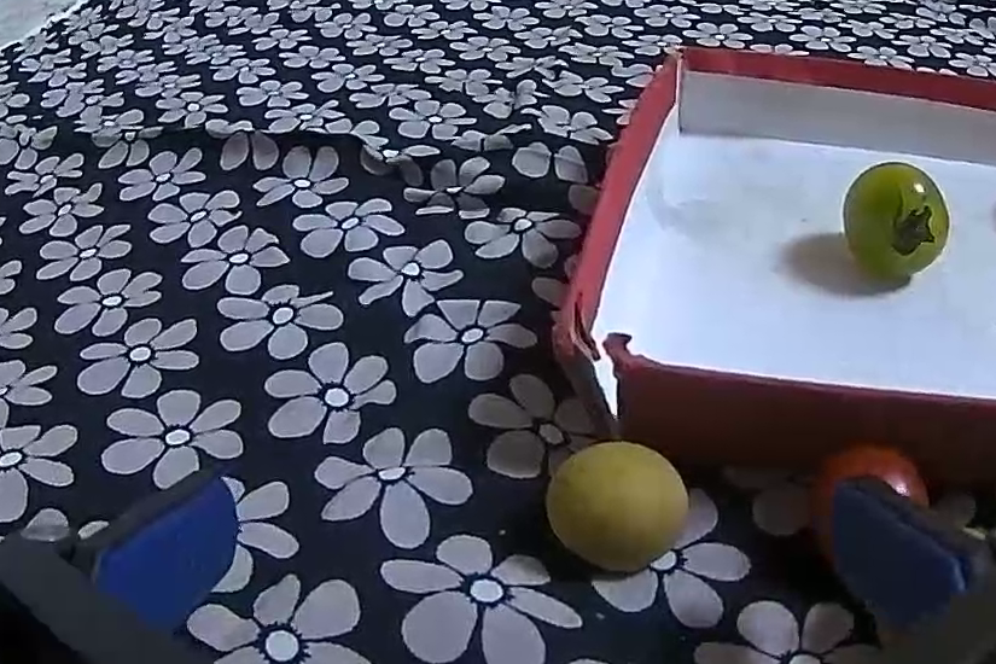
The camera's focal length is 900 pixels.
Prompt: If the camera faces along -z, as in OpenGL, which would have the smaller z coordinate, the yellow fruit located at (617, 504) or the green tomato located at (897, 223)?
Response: the green tomato

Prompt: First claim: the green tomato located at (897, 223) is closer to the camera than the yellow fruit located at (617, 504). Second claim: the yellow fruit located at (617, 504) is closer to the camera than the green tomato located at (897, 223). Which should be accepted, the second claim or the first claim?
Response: the second claim

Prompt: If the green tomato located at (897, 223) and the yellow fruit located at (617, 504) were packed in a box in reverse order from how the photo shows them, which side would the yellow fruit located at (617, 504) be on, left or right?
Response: right

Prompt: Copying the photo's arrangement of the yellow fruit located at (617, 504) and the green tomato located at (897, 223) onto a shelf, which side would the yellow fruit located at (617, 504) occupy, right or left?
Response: left

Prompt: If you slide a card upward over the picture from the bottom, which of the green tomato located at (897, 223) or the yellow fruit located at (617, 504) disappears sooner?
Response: the yellow fruit

